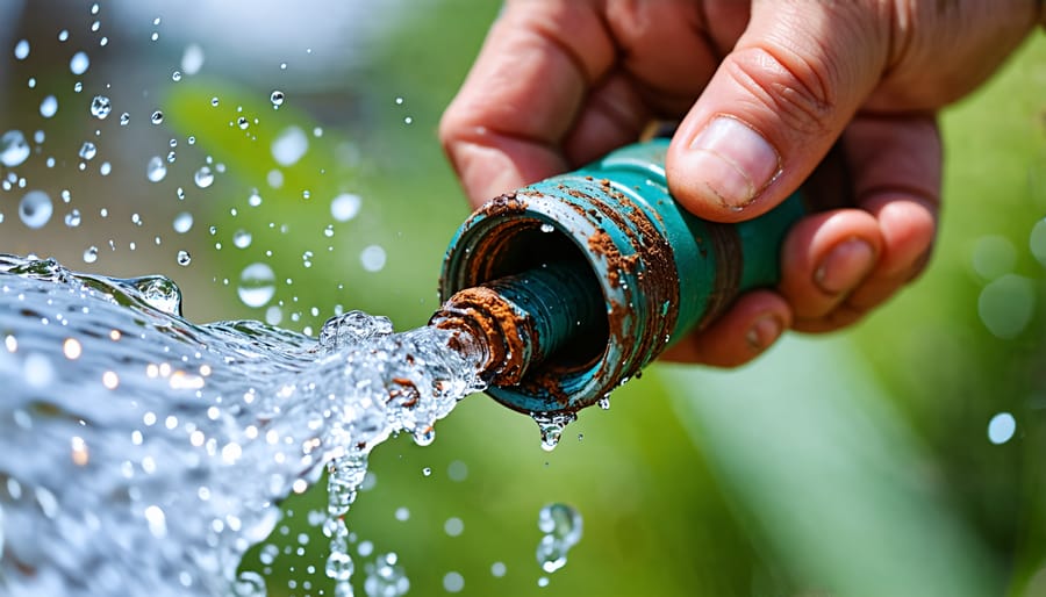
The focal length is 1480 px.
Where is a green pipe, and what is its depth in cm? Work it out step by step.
Pixel: (597, 275)
Edge pixels: (441, 324), (803, 209)
Apparent size = √((803 - 441)² + (324 - 209)²) = 380 px
Real size ≈ 6.8 cm
Distance from the camera = focal length · real size / apparent size = 1480 · 6.8 / 380 = 26.5 cm
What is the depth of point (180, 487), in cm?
24.4
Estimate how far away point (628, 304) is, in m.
0.25
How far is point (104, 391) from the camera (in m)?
0.25
